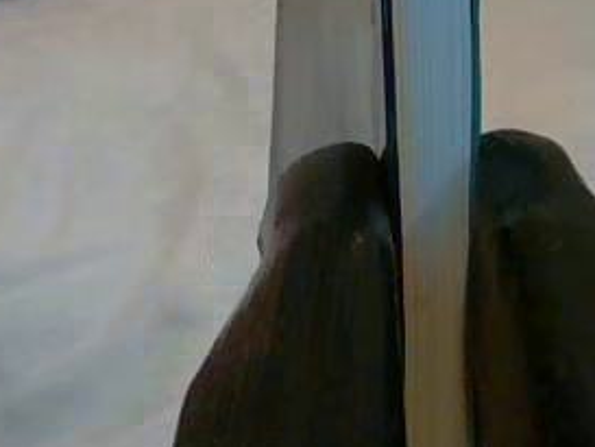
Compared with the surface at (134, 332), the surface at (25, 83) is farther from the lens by 12.5 cm.
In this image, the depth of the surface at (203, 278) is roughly 38.3 cm.
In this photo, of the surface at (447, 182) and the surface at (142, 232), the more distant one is the surface at (142, 232).
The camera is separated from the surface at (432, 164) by 8.2 cm.
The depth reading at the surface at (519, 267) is 7.3 cm.
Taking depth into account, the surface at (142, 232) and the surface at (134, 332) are 5.4 cm apart.
